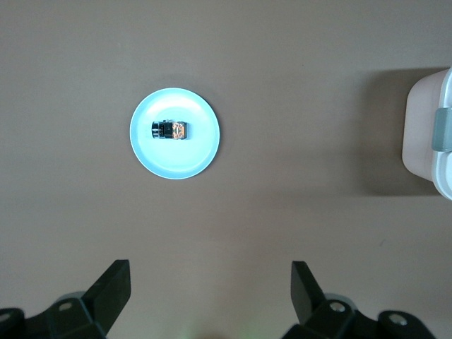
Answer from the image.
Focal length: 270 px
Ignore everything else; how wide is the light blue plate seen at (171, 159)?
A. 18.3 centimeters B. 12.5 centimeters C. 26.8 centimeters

A

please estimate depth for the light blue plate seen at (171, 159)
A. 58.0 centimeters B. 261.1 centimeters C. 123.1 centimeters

A

